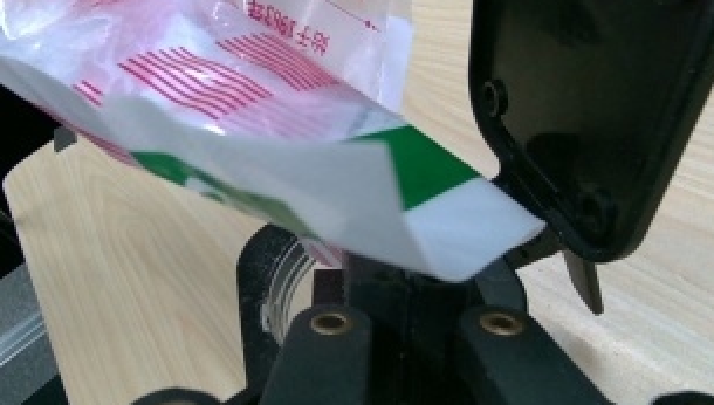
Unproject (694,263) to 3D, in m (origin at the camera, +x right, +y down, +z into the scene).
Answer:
(0.130, 0.024, 0.199)

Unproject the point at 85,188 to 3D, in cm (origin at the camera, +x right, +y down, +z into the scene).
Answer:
(-21.2, -1.1, 39.0)

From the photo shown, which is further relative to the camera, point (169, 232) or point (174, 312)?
point (169, 232)

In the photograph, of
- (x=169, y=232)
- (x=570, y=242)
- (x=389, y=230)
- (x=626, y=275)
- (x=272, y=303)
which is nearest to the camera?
(x=389, y=230)

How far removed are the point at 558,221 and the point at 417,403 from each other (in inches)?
2.37

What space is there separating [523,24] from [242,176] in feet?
0.262

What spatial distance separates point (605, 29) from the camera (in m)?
0.091

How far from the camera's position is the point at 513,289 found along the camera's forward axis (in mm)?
103

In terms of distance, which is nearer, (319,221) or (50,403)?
(319,221)

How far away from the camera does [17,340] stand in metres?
1.231

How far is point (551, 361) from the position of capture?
0.215 feet

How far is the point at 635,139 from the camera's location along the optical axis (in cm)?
9.0

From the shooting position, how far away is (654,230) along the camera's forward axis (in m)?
0.215

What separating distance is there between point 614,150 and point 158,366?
22.9 centimetres

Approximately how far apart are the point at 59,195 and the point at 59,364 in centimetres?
17.4

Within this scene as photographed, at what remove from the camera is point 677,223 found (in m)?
0.213

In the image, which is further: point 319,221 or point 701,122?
point 701,122

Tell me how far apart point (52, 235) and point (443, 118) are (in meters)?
0.286

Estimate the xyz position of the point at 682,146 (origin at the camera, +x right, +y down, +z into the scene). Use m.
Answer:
(0.052, -0.009, 0.082)

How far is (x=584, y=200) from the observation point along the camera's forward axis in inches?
4.36

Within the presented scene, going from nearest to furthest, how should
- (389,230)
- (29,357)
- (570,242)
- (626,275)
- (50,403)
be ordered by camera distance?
(389,230), (570,242), (626,275), (50,403), (29,357)

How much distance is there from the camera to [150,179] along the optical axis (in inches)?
14.45

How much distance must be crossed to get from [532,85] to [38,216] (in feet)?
1.283
